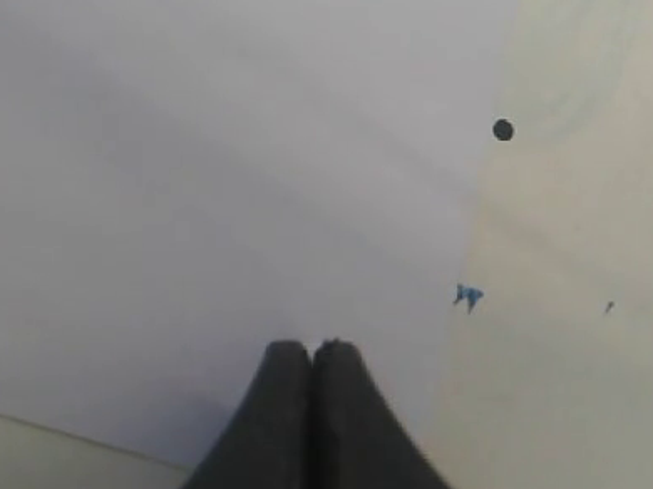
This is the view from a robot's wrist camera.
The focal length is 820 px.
The image puts the spot at pixel (x=513, y=193) at a depth of 14.6 cm.
Measured from the camera, the spot at pixel (x=556, y=334) is 14.2 cm away.
Measured from the camera, the spot at pixel (x=586, y=92) is 15.6 cm away.
In this photo, of the spot at pixel (x=42, y=96) and the spot at pixel (x=469, y=92), the one closer to the camera is the spot at pixel (x=42, y=96).
